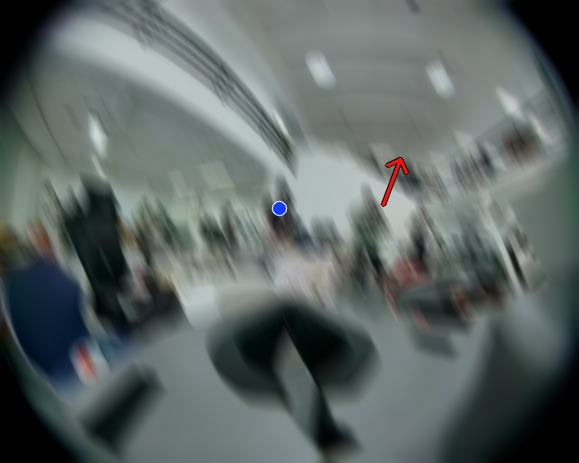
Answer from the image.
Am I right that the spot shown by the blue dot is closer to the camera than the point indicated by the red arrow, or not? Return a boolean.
true

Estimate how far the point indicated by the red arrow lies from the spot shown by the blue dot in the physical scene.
~8.96 m

